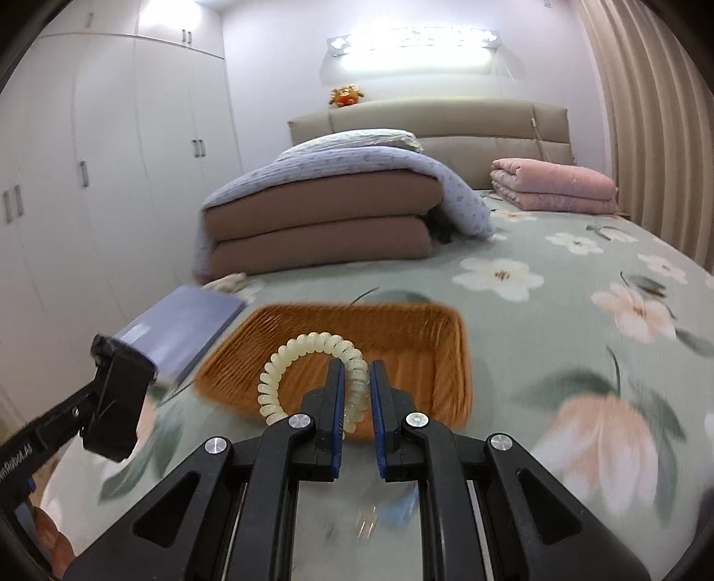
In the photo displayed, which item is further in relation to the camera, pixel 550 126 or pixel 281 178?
pixel 550 126

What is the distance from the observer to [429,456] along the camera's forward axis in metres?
0.063

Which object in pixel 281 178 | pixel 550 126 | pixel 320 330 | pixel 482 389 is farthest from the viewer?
pixel 550 126

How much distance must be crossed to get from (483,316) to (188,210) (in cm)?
160.8

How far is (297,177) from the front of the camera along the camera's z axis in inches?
24.08

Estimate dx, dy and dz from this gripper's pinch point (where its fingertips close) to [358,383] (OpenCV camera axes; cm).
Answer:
(0.0, 0.3, -0.6)

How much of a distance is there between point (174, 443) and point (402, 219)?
638 mm

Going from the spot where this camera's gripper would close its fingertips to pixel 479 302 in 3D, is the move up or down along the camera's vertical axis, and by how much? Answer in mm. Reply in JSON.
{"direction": "up", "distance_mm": 28}

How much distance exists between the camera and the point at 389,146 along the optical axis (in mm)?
1002

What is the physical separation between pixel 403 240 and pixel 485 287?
236 millimetres

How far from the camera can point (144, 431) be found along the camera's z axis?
266 mm

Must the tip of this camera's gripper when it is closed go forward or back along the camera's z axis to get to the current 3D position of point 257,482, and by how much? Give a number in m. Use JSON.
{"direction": "back", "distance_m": 0.077}

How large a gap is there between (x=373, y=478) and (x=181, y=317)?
45.5 cm

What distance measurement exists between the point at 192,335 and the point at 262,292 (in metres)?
0.209

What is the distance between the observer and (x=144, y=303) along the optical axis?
3.413ft

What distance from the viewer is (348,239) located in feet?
2.121

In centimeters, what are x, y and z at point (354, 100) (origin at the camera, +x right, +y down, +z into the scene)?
(-1.1, -128.0, 145.0)

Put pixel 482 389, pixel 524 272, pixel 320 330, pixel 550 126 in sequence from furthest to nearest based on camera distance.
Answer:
pixel 550 126
pixel 524 272
pixel 320 330
pixel 482 389

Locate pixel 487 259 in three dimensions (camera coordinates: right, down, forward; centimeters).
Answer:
(30.6, -8.9, 58.4)

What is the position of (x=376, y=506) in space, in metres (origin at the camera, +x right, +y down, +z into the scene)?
(0.018, 0.177, 0.184)

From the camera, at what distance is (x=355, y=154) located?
1.916 ft

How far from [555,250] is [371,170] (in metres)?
0.529

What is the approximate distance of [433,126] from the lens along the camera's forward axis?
1.369 m

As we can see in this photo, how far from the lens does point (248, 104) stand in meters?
1.599

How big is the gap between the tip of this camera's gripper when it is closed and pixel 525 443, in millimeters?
208

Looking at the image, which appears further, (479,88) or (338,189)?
(479,88)
